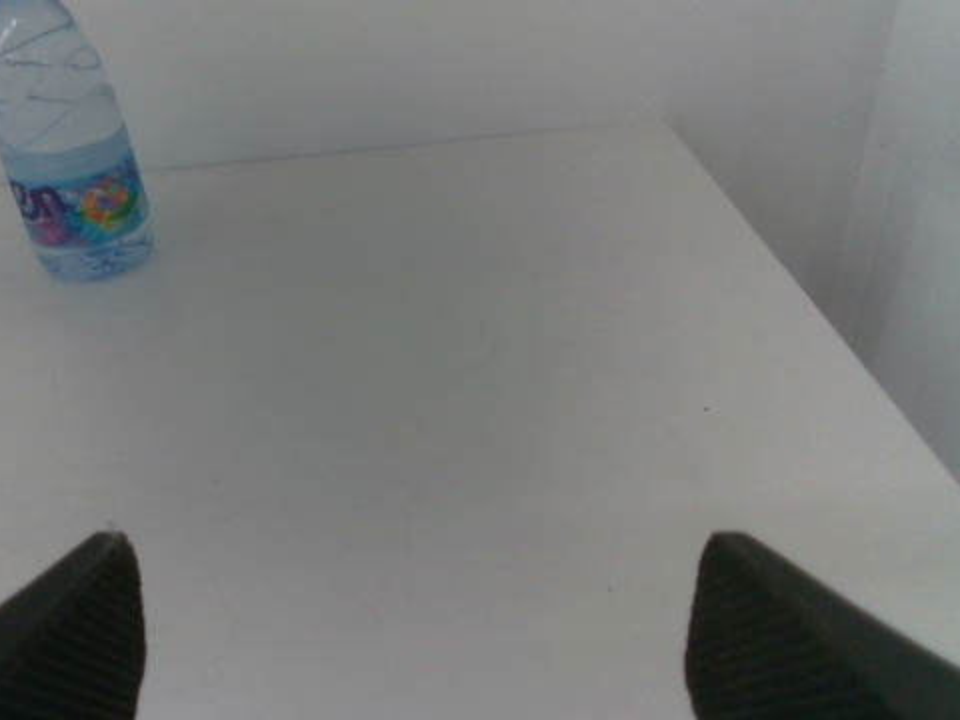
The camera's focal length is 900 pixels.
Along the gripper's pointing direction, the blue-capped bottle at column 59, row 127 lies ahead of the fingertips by 36 centimeters.
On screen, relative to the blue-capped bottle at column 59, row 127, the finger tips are lower.
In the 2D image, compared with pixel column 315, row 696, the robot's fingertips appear higher.
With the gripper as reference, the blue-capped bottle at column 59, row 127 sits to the left.
